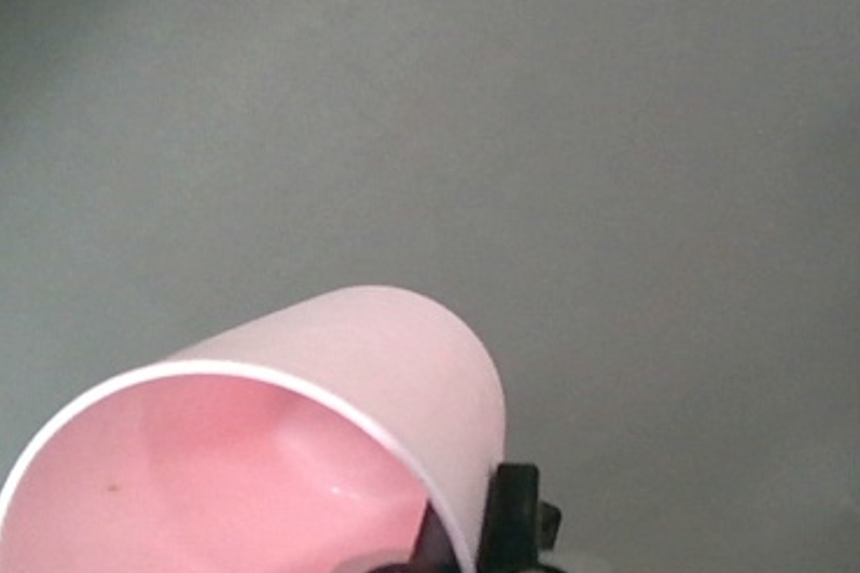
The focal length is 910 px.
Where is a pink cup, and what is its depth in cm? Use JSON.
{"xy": [283, 452], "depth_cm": 21.7}
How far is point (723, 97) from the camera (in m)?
0.607
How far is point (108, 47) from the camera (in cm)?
68.4
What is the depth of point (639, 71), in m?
0.612
